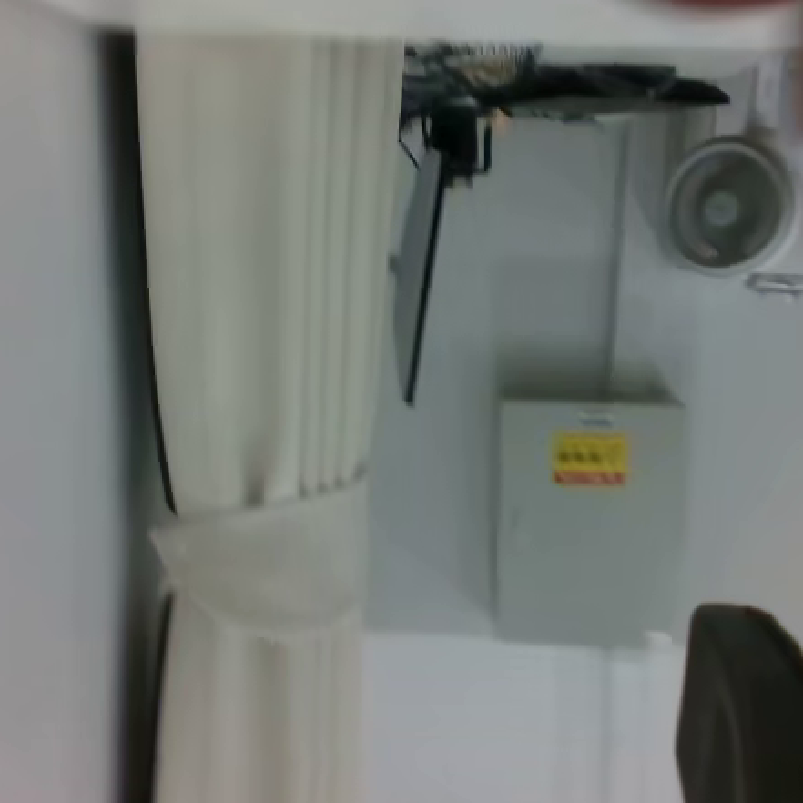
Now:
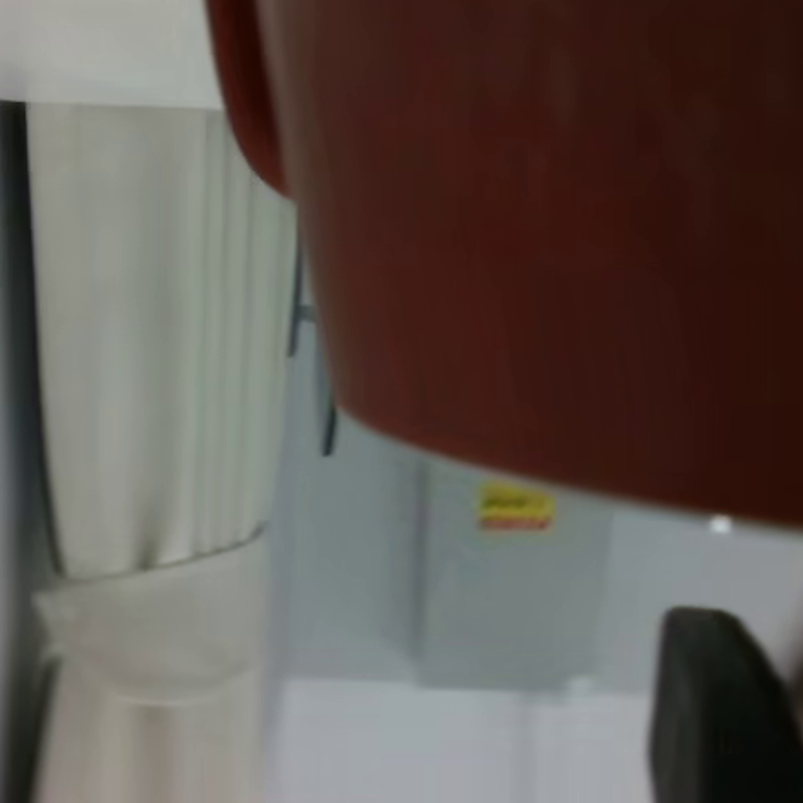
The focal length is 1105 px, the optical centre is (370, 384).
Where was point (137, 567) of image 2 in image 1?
[246, 503]
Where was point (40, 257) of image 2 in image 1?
[150, 198]
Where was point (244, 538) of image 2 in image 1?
[348, 477]
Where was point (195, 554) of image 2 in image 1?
[302, 491]
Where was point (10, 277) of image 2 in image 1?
[119, 219]
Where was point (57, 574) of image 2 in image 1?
[169, 511]
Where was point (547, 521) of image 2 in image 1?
[623, 476]
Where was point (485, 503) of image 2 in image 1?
[560, 458]
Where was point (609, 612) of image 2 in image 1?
[686, 568]
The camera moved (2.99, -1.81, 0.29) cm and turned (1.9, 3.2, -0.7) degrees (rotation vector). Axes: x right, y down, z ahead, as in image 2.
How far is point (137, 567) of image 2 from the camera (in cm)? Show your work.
Match in image 1: (246, 503)
Lens distortion: small
Corrected for the turn = (246, 503) rotated by (-1.9, -3.2, 0.7) degrees = (181, 539)
Parallax in x = 181 - 137 = 44 px
Pixels from centre = 181 - 370 = -189 px
Depth = (focal length * move right - pixels from centre * move ahead) / parallax = (1105 * 2.99 - (-189) * 0.29) / 44 = (3303.95 - (-54.81)) / 44 = 3358.76 / 44 = 76.3 cm
